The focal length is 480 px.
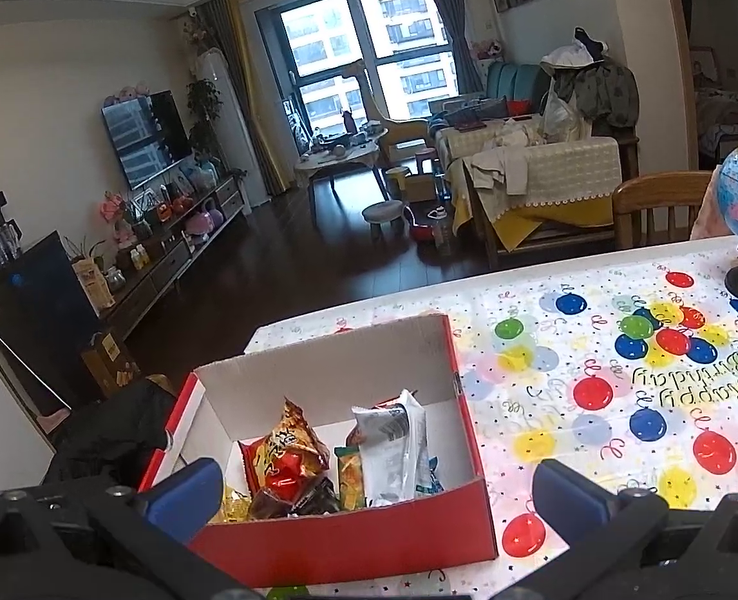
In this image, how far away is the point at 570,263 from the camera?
69.6 centimetres

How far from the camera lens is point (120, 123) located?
3147mm

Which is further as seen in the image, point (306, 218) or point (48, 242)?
point (306, 218)

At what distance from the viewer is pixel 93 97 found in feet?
9.360

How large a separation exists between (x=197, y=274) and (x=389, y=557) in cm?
348.9

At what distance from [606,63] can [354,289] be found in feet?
5.625

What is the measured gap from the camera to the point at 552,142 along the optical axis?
6.840 feet

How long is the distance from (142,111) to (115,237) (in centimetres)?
124.6

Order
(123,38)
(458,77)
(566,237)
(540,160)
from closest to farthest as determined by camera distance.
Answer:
(540,160), (566,237), (123,38), (458,77)

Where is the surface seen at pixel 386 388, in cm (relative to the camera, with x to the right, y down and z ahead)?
(1.8, 9.3, 49.7)

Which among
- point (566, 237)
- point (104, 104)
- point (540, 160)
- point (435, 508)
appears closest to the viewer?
point (435, 508)

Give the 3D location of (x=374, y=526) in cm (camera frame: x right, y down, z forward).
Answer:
(0.3, 14.8, 29.1)

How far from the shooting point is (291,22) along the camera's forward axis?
440.6 cm

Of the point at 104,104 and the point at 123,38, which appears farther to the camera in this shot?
the point at 123,38

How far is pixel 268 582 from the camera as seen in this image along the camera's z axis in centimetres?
34.3

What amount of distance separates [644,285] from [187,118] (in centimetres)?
447.3

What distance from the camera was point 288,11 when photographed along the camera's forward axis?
4.342 m

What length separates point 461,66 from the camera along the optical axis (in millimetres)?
4391

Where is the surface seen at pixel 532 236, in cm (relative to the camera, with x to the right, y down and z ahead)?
(76.4, -30.8, 215.9)

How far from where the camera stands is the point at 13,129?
207.7 cm

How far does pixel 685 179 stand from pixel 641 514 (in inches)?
41.70

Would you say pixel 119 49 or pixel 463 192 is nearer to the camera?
pixel 463 192

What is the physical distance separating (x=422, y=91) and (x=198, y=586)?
514.2cm
